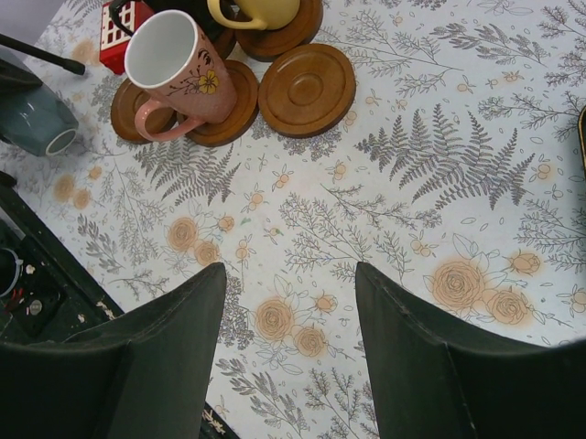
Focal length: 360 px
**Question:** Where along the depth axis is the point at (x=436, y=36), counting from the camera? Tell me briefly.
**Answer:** From the viewpoint of this photo, the point at (x=436, y=36) is 36.3 centimetres away.

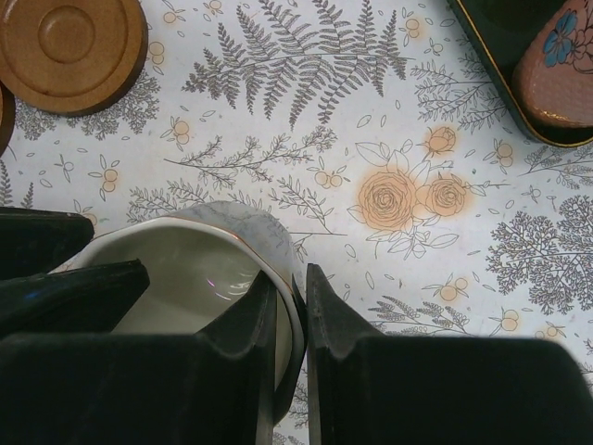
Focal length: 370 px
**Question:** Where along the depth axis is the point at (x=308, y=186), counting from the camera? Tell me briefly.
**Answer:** From the viewpoint of this photo, the point at (x=308, y=186) is 25.4 centimetres away.

